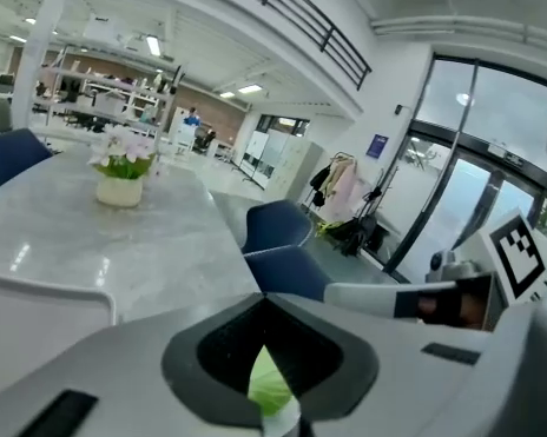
Relative to the camera, the surface at <208, 249> sits at a depth of 0.43 metres.
From the lens, the surface at <234, 192> is about 3.73 metres away.
The camera is separated from the surface at <225, 141> by 5.70 metres.
Looking through the camera, the surface at <391, 150> is about 2.72 metres away.
The estimated distance from the surface at <415, 249> to the surface at <225, 141> is 6.05 metres.
Straight-line distance, the surface at <208, 249> to the surface at <391, 150>: 3.48 metres.
